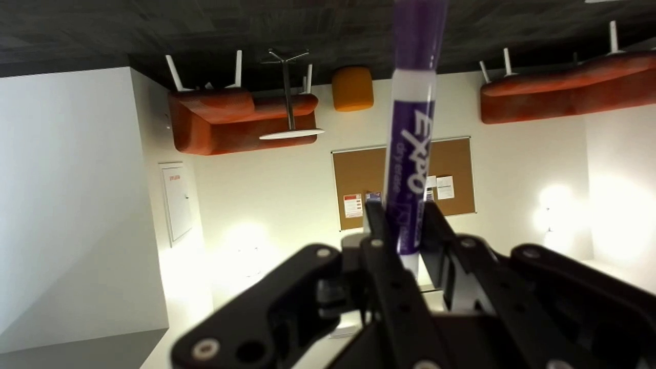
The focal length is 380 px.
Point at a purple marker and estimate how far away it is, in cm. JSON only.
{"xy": [422, 24], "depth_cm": 11.7}
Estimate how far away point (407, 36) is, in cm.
12.1
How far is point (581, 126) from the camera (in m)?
4.927
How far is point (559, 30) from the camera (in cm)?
372.4
